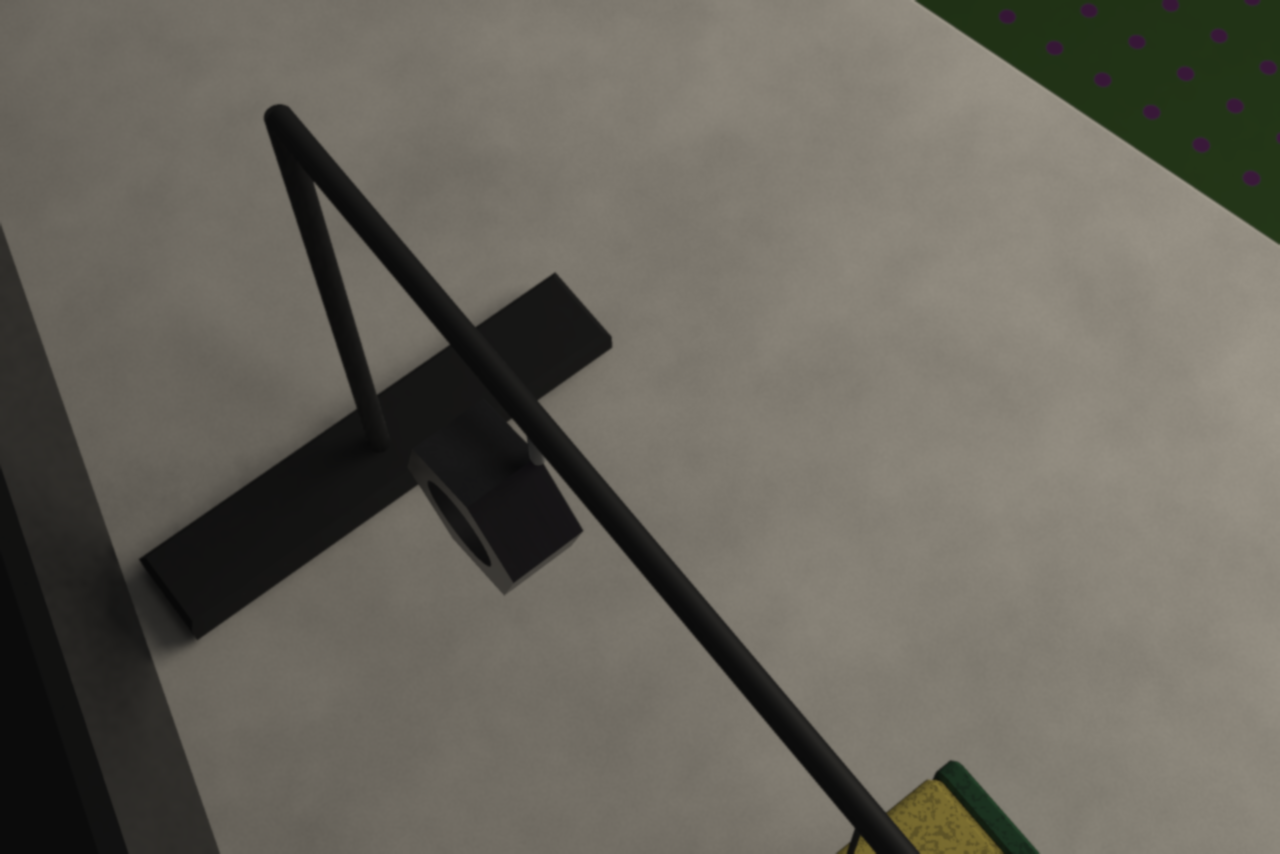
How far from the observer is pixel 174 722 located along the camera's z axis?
2.098ft

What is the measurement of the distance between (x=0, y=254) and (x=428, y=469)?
0.250 meters

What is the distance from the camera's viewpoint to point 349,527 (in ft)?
2.160

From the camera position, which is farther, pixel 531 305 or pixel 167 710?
pixel 531 305

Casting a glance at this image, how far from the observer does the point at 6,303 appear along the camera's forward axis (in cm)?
63.3

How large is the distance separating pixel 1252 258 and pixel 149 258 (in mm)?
364

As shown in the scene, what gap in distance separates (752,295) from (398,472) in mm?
131

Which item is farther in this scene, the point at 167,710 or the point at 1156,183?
the point at 1156,183

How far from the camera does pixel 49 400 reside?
646mm

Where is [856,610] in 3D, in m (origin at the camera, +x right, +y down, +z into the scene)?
(0.066, 0.056, 0.651)

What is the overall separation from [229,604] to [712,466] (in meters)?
0.155

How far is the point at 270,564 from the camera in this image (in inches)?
25.48

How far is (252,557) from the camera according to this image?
2.127 ft

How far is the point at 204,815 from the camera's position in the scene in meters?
0.621

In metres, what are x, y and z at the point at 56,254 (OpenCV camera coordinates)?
(-0.194, -0.057, 0.706)

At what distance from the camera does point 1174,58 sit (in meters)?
1.750

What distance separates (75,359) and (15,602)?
3.34 inches

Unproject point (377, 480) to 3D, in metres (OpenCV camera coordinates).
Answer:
(-0.081, 0.017, 0.658)

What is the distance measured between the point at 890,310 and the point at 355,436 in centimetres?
17.8

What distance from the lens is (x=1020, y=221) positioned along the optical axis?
2.317 ft
